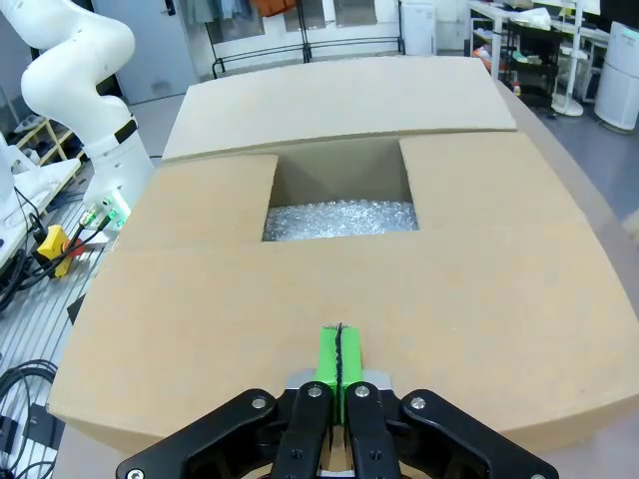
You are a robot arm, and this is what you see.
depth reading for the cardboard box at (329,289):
181 millimetres
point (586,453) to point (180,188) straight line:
390 millimetres
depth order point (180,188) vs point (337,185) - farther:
Point (337,185)
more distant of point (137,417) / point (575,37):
Point (575,37)
